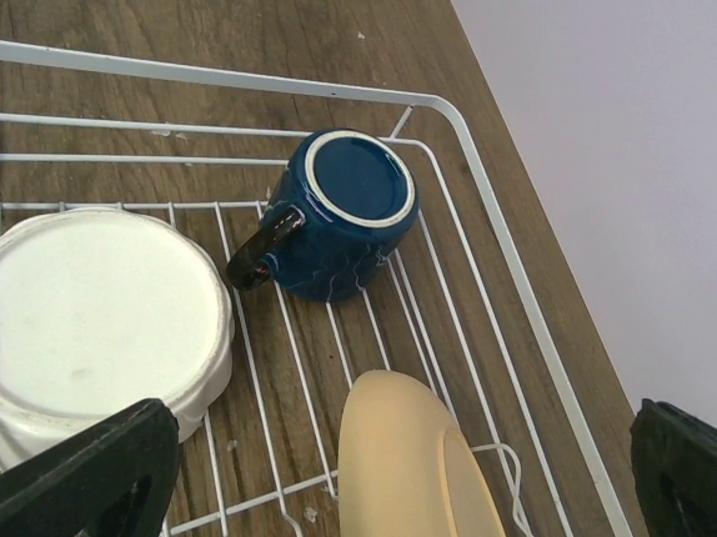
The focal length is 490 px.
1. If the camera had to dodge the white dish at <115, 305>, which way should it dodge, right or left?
right
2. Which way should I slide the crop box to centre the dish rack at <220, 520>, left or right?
left
